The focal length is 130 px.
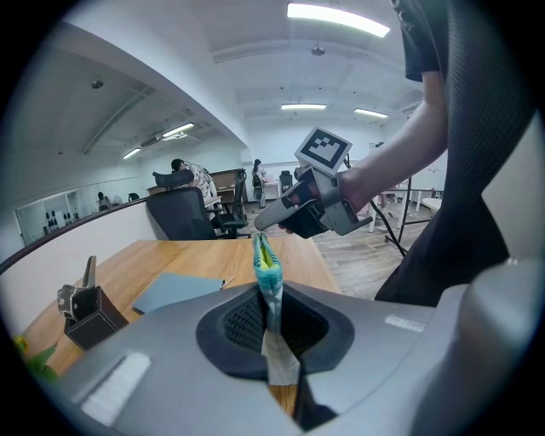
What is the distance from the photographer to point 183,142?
3.60 meters

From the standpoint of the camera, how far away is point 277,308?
0.09 metres

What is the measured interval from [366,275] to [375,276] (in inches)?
3.99

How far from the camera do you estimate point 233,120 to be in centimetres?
243.9

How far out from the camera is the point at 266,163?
13.144 ft

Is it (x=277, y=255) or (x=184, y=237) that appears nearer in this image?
(x=277, y=255)

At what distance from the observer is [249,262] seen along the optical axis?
0.38 meters

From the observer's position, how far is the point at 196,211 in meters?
0.99

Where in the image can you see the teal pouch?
(266, 267)

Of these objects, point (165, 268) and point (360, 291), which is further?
point (360, 291)

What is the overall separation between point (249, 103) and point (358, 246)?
4.01 metres

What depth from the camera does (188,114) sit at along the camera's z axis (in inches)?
95.89

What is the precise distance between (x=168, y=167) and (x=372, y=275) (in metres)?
6.05

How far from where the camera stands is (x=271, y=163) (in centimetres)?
398.7

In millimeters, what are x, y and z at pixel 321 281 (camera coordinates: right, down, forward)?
(120, 161, 285)

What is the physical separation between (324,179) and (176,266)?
48.8cm

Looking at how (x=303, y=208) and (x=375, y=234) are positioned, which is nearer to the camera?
(x=303, y=208)

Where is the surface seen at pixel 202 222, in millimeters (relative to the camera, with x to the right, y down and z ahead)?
(-609, 58, 1032)
